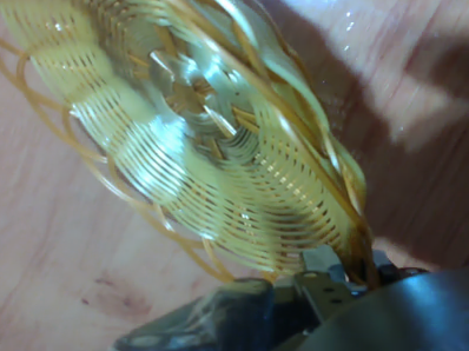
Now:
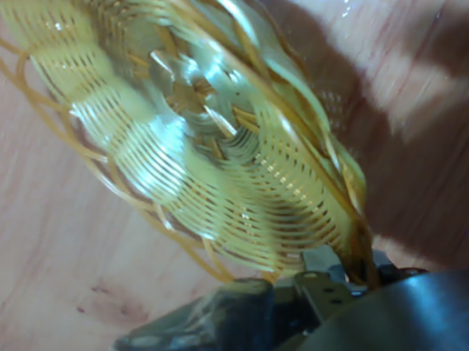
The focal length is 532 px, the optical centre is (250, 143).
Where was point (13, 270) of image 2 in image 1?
[19, 262]
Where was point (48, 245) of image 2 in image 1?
[54, 238]
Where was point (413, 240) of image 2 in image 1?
[404, 237]
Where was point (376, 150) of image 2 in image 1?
[370, 150]
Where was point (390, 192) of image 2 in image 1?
[383, 191]
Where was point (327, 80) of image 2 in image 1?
[324, 83]
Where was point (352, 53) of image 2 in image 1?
[349, 58]
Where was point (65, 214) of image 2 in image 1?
[71, 209]
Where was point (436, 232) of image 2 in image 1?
[427, 230]
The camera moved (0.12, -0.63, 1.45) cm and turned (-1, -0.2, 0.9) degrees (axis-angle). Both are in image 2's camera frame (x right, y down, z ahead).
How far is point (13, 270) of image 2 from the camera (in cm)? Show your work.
Same point in image 1: (19, 262)
Lens distortion: small
With the camera's turn undone = (19, 262) rotated by (1, 0.2, -0.9) degrees = (24, 256)
Shift in y = 256 − 270 = -14 px
Pixels from centre = 256 − 143 = 113 px
Depth = (focal length × move down − pixels from centre × move ahead) ÷ shift = (532 × (-0.63) − 113 × 1.45) ÷ (-14) = (-335.16 − 163.85) ÷ (-14) = -499.01 ÷ (-14) = 35.6 cm
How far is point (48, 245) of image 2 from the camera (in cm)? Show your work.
Same point in image 1: (54, 238)
Lens distortion: small
With the camera's turn undone = (54, 238) rotated by (1, 0.2, -0.9) degrees = (58, 231)
Shift in y = 231 − 245 = -14 px
Pixels from centre = 231 − 143 = 88 px
Depth = (focal length × move down − pixels from centre × move ahead) ÷ shift = (532 × (-0.63) − 88 × 1.45) ÷ (-14) = (-335.16 − 127.6) ÷ (-14) = -462.76 ÷ (-14) = 33.1 cm
